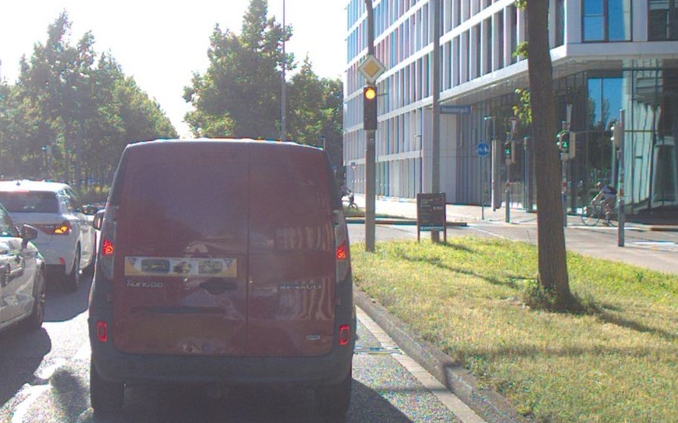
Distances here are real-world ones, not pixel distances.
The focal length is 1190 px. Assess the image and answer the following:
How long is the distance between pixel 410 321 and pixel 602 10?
40533mm

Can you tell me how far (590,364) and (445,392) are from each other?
1221 mm

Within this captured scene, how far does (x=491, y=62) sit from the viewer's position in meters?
63.3

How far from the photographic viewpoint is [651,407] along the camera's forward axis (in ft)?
24.8

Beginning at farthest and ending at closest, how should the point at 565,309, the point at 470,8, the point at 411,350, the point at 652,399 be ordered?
1. the point at 470,8
2. the point at 565,309
3. the point at 411,350
4. the point at 652,399

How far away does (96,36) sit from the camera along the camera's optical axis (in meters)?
67.9

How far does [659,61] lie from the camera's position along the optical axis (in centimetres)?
5147

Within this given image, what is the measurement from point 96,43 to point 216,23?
708 centimetres

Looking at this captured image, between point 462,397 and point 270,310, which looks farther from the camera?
point 462,397

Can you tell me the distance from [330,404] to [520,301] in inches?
251

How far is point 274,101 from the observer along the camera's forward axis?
216 ft

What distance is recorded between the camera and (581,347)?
33.5ft

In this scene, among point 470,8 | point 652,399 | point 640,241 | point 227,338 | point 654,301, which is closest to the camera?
point 227,338

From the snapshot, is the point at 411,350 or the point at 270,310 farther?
the point at 411,350

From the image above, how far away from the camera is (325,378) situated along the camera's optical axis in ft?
25.0

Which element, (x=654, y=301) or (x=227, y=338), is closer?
(x=227, y=338)

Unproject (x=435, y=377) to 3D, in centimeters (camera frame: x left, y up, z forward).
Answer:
(-78, -129, 980)

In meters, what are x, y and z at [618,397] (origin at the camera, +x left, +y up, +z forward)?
(-1.81, -1.15, 7.93)

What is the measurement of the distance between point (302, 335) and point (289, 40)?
200 ft

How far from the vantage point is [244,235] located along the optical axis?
7.47m

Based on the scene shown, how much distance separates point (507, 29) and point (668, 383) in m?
53.3

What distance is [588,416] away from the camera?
23.6 feet

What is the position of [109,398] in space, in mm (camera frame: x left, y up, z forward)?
(1479, -1147, 7606)
